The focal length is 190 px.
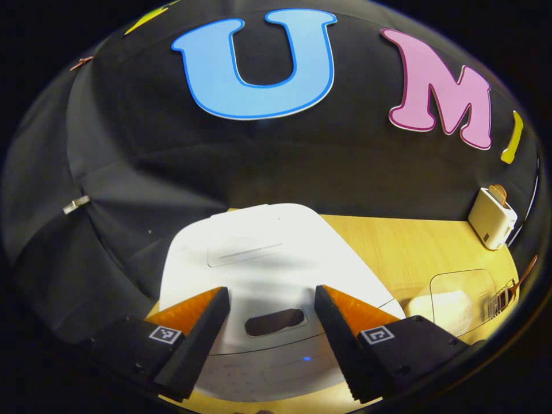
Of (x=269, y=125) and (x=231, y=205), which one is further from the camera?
(x=231, y=205)

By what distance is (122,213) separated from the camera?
0.445m

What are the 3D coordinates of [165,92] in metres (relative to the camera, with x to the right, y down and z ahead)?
(-0.247, -0.299, 0.283)

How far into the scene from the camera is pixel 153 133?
367mm

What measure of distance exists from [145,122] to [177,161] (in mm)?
164

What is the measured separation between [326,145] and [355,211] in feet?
0.836

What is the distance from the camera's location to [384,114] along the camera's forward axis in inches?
11.00

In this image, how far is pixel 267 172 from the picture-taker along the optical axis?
44.9cm

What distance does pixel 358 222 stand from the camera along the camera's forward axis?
533 millimetres

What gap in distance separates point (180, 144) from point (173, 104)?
12.1 centimetres

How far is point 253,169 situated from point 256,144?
84 millimetres

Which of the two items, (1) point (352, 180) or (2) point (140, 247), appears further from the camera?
(2) point (140, 247)

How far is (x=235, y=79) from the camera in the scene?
26.7 centimetres

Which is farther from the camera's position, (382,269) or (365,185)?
(365,185)

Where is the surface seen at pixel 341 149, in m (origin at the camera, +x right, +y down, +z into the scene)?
(0.143, -0.141, 0.365)

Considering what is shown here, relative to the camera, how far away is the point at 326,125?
0.327 m

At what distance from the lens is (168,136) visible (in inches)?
14.83
